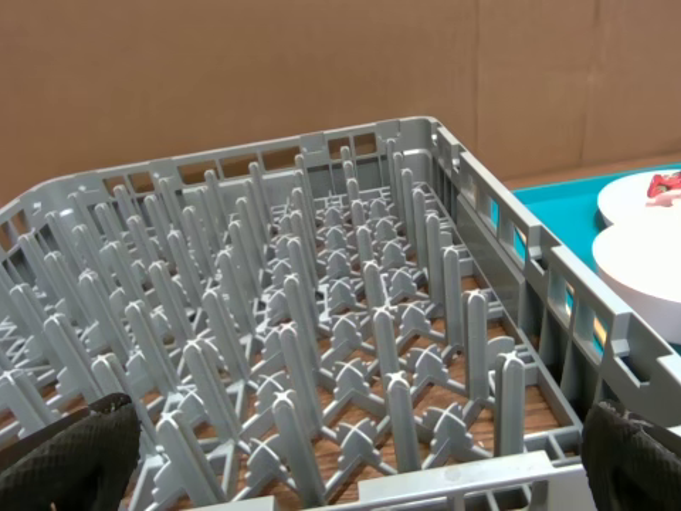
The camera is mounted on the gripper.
Depth of pixel <325, 85> from the viewer?
A) 118.6 cm
B) 56.3 cm
B)
What's the distance from my viewpoint to pixel <556, 118>?
A) 36.2 cm
B) 58.0 cm
B)
Pixel <397, 437> from pixel <620, 426>, distance?
A) 7.0 cm
B) 1.5 cm
C) 15.0 cm
D) 3.3 cm
C)
Range to pixel <620, 426>?
A) 8.0 cm
B) 33.4 cm
C) 16.4 cm
D) 68.2 cm
A)
Hey, which is nearer the camera, pixel <544, 437> or pixel <397, 437>?
A) pixel <544, 437>
B) pixel <397, 437>
B)
How far back from the lens is pixel <487, 37>?
A) 27.6 cm
B) 14.3 cm
C) 53.3 cm
D) 7.4 cm
C)
What distance is there between pixel <544, 437> and pixel <325, 85>?
A) 12.5 cm
B) 29.7 cm
C) 19.3 cm
D) 45.7 cm
D)
Kindly provide the distance between pixel <487, 37> and pixel <556, 118>.
A) 4.6 cm
B) 9.7 cm
C) 6.7 cm
D) 14.1 cm
D)
